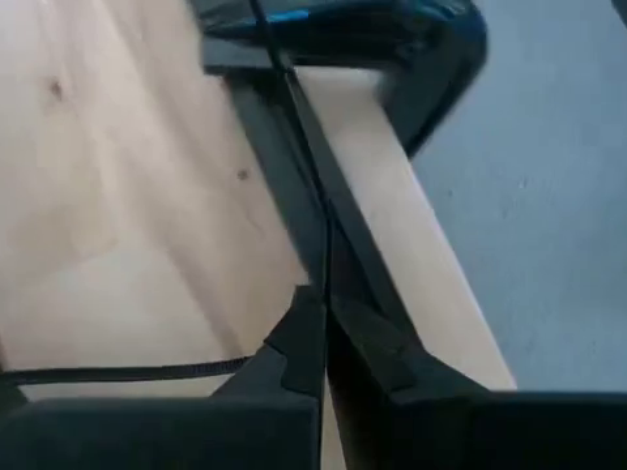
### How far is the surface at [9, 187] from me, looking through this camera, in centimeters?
13.9cm

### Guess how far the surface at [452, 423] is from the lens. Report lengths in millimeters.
43mm

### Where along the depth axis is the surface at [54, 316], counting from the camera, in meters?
0.132m

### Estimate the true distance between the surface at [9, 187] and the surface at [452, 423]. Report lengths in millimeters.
157mm

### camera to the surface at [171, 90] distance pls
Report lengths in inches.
5.9in

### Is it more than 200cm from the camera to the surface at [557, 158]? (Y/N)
N

